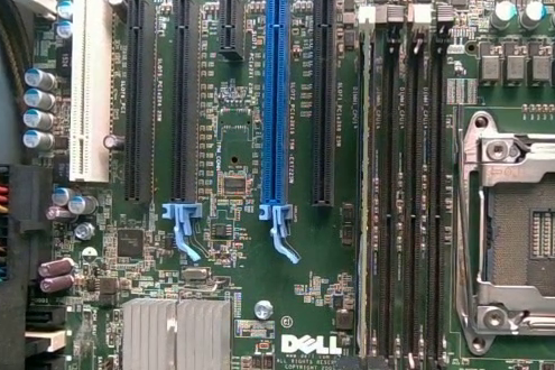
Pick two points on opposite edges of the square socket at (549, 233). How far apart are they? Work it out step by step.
Physical size ≈ 8.4 cm
Endpoints: (548, 335), (551, 135)
Size in pixels = sqrt((551 - 548)^2 + (335 - 135)^2) = 200 px
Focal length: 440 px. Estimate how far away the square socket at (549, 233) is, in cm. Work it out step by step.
Distance from the camera = focal length * physical size / size in pixels = 440 * 8.4 / 200 = 18.5 cm
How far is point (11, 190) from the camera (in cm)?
17.8
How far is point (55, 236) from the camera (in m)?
0.20
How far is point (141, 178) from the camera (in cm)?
19.0
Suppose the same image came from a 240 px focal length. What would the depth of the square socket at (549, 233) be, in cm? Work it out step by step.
Distance from the camera = focal length * physical size / size in pixels = 240 * 8.4 / 200 = 10.1 cm
